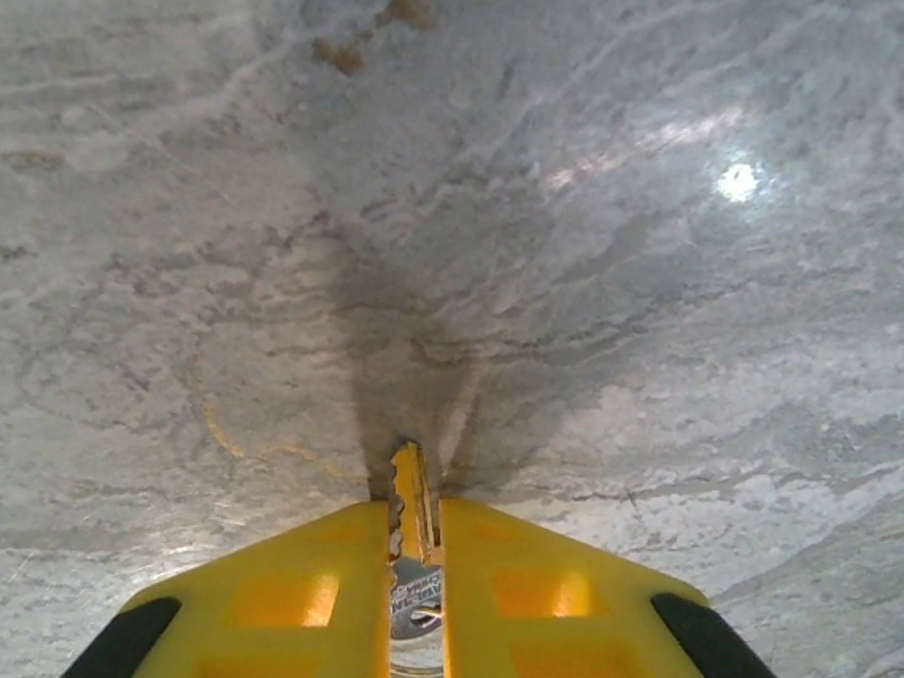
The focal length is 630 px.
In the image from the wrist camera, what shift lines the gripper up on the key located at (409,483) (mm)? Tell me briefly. Roughly 1 mm left and 13 mm up.
